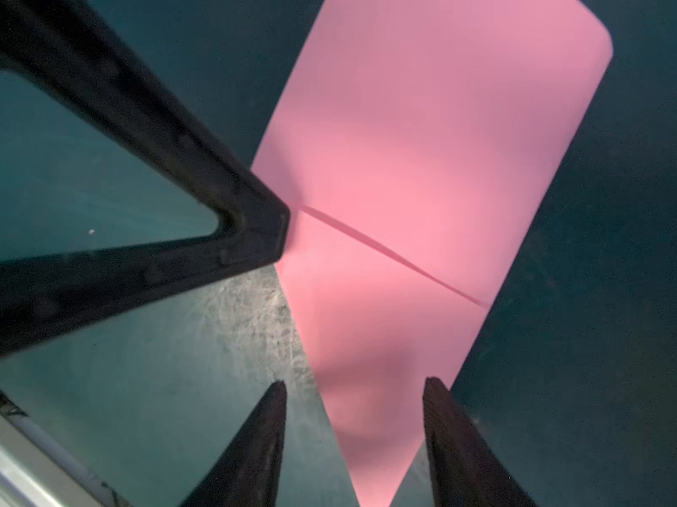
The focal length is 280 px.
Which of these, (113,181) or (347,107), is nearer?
(347,107)

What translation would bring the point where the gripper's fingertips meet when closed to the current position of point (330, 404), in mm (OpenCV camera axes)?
(-5, 17, 31)

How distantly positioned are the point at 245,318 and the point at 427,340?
0.081 meters

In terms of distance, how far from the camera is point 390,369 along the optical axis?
0.402 feet

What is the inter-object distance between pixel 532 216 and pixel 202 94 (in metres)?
0.154

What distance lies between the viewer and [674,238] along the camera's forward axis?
10.3 cm

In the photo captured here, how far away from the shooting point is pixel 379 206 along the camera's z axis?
116 mm

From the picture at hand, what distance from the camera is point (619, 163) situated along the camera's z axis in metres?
0.104

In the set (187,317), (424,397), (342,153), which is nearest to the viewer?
(424,397)

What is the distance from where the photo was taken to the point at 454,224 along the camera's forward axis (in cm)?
11.3

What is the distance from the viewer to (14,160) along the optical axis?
153 mm

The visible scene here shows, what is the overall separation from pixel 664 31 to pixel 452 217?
103mm

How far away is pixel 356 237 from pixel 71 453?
0.178m

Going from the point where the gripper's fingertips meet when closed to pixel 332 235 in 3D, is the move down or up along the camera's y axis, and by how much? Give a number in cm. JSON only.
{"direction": "up", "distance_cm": 5.2}

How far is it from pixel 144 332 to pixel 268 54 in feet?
0.446

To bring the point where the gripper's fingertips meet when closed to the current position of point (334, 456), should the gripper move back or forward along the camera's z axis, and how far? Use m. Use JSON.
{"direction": "forward", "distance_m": 0.033}

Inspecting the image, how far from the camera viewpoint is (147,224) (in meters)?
0.141

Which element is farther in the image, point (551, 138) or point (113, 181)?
point (113, 181)

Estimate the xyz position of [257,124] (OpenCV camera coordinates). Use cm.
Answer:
(-3.6, -5.5, 12.7)

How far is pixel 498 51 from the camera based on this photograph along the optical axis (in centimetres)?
10.5

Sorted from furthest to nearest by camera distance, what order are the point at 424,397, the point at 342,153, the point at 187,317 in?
the point at 187,317 > the point at 342,153 > the point at 424,397

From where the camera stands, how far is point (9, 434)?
0.524 ft

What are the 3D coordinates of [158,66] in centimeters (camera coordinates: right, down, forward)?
(-8.7, -8.5, 13.6)

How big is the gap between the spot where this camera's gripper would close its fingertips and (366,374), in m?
0.029

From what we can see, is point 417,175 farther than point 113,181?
No

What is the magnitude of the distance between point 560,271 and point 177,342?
170mm

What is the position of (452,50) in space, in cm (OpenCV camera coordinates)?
(4.5, -7.5, 10.7)
